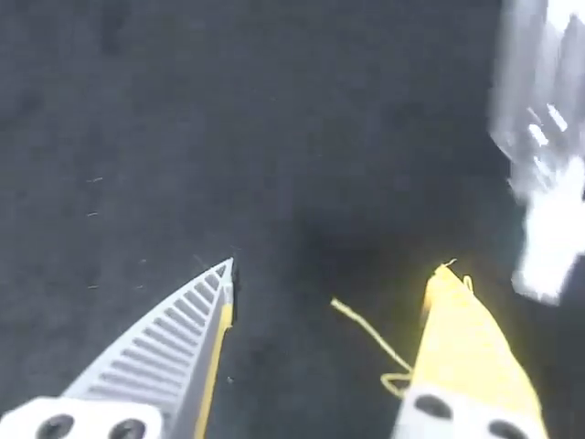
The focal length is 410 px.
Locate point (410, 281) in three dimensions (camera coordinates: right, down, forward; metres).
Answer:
(0.054, 0.027, 0.189)

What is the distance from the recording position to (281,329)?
18.8 centimetres

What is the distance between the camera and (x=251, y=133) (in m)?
0.195

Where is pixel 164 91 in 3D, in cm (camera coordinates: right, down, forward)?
(-6.1, -6.2, 19.8)

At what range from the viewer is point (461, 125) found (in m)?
0.195

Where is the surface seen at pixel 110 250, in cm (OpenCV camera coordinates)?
(-8.4, 1.3, 19.1)

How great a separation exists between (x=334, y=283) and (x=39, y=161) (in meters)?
0.149

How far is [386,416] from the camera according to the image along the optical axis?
18.5cm

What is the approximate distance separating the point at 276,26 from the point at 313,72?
0.029 metres

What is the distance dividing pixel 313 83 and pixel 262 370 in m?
0.135

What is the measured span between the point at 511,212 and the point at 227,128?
13.9cm

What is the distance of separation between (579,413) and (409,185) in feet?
0.424

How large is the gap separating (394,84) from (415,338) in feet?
0.389

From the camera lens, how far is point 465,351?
0.308ft

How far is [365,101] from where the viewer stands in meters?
0.196

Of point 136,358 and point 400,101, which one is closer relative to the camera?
point 136,358

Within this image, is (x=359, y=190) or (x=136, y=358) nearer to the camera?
(x=136, y=358)

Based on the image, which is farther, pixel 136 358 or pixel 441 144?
pixel 441 144

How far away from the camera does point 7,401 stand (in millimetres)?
186

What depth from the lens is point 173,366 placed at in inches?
3.56

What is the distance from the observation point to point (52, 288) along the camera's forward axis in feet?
0.623
